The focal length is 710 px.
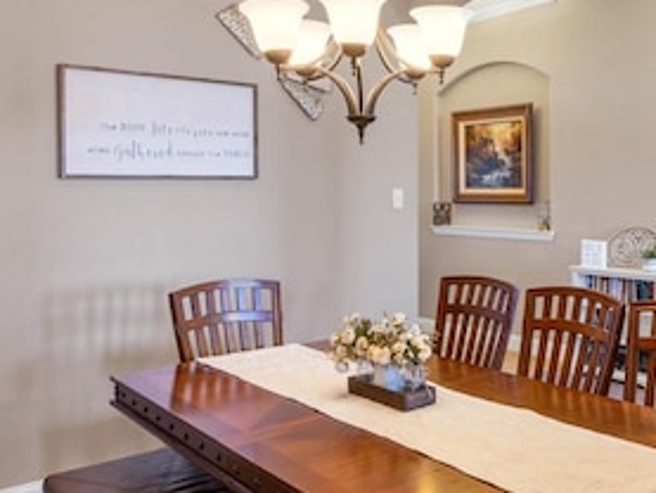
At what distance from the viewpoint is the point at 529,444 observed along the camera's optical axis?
163 cm

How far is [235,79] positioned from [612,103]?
2.89 metres

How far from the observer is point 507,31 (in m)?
5.72

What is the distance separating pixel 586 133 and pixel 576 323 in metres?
3.29

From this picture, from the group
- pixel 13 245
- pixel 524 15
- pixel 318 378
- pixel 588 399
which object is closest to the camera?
pixel 588 399

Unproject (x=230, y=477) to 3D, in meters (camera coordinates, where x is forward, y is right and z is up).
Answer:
(1.79, -0.21, -0.54)

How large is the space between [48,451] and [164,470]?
1.16m

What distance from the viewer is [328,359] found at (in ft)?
8.37

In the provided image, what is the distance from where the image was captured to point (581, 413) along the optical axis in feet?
6.01

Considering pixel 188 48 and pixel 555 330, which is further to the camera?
pixel 188 48

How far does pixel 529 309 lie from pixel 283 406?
3.00 ft

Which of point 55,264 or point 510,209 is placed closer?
point 55,264

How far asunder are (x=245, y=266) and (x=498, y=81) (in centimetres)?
336

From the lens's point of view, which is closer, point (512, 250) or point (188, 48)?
point (188, 48)

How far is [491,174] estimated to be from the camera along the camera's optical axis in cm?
601

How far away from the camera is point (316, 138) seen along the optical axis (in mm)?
3822

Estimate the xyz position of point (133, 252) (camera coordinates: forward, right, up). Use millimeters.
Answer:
(3409, -818, -17)

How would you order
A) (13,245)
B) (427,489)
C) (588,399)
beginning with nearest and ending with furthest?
(427,489) → (588,399) → (13,245)

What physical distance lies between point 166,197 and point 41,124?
0.57 meters

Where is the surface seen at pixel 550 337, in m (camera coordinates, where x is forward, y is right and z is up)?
(2.35, 0.77, -0.32)

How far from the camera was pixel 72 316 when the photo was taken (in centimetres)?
331

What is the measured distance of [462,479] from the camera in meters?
1.48

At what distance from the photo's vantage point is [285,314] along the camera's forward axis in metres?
3.79
